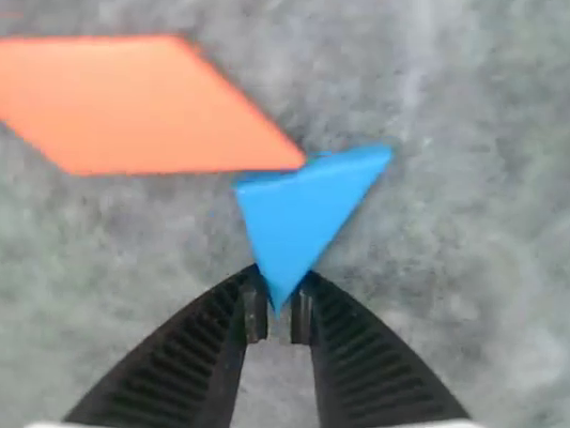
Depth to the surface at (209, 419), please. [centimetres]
Estimated at 8.5 centimetres.

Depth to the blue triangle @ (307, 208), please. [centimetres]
Estimated at 10.8 centimetres.

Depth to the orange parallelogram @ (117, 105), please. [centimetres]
Estimated at 9.7 centimetres.

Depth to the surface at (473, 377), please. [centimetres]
Estimated at 15.3 centimetres.

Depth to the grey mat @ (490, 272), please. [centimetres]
Estimated at 13.4 centimetres.

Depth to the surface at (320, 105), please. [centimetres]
Estimated at 10.8 centimetres.

